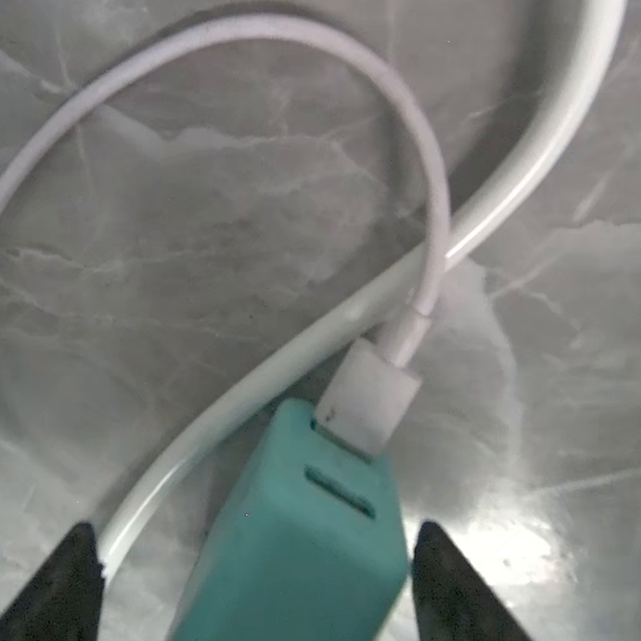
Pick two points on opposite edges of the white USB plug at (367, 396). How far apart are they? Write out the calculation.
Physical span ≈ 2.6 cm
Edges: (342, 443), (415, 310)
Span in pixels = √((415 - 342)² + (443 - 310)²) = 152 px
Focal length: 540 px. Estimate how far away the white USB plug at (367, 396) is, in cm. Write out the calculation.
Distance = focal length · physical span / span in pixels = 540 · 2.6 / 152 = 9.2 cm
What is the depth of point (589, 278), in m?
0.103
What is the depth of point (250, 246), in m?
0.114
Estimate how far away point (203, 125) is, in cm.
11.3
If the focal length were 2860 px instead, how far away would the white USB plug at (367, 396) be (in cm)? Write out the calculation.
Distance = focal length · physical span / span in pixels = 2860 · 2.6 / 152 = 48.9 cm
